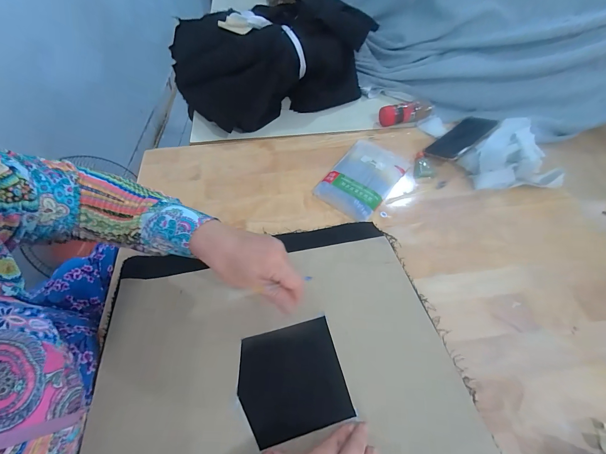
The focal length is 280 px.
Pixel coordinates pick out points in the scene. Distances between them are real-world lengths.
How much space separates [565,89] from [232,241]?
0.749 m

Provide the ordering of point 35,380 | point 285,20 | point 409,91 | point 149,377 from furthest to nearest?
point 409,91 → point 285,20 → point 149,377 → point 35,380

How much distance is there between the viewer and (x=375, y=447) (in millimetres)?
302

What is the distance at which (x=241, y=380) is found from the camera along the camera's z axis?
0.335m

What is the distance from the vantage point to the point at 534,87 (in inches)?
23.62

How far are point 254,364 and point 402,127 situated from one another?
0.549 metres

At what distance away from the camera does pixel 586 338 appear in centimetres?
38.2

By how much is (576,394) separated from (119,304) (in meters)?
0.587

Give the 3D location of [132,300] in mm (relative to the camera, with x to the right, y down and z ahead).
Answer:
(-228, 99, 381)

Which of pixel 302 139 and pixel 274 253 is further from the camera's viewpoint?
pixel 302 139

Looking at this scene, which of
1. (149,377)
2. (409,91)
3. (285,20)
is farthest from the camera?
(409,91)

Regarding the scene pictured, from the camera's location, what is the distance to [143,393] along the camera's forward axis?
0.321 metres

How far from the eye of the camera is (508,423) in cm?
32.9

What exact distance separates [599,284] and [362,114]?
20.18 inches

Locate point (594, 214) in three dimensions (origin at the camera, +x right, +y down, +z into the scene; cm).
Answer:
(51.3, -2.2, 49.9)

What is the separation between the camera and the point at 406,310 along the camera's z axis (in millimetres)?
382

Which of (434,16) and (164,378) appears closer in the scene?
(164,378)

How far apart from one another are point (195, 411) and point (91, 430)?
10.9 cm

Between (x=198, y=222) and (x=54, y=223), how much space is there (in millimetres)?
139

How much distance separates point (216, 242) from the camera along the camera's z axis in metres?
0.294

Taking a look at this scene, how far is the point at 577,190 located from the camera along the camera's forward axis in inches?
20.50

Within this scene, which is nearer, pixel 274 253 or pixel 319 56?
pixel 274 253

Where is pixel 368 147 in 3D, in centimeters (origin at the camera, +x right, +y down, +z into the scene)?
(13.2, -16.2, 57.5)
